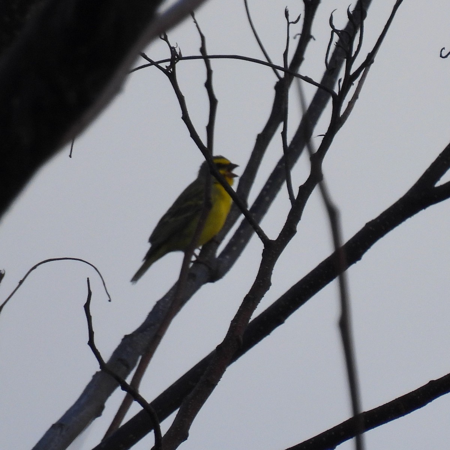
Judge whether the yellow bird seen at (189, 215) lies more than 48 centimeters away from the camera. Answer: yes
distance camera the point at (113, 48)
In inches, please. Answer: 11.5 inches
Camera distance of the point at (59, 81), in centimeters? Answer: 29.2 centimeters
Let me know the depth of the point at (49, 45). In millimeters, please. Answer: 291 millimeters
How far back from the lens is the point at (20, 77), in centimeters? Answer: 29.1 centimeters
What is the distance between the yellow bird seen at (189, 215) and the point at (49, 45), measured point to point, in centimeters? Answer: 44.2 centimeters
